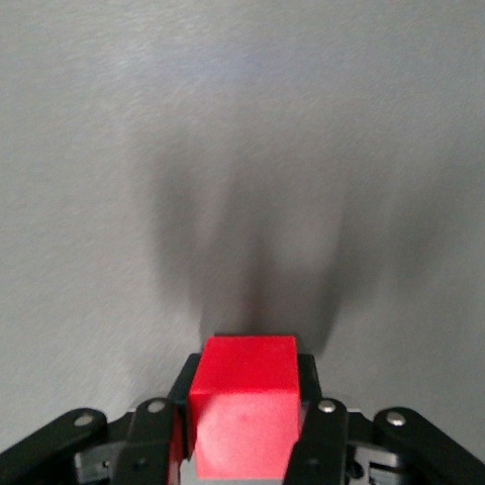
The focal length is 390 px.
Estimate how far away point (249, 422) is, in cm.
11.6
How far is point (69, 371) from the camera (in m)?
0.15
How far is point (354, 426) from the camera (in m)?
0.11
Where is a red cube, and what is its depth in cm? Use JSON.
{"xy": [243, 405], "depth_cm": 11.5}
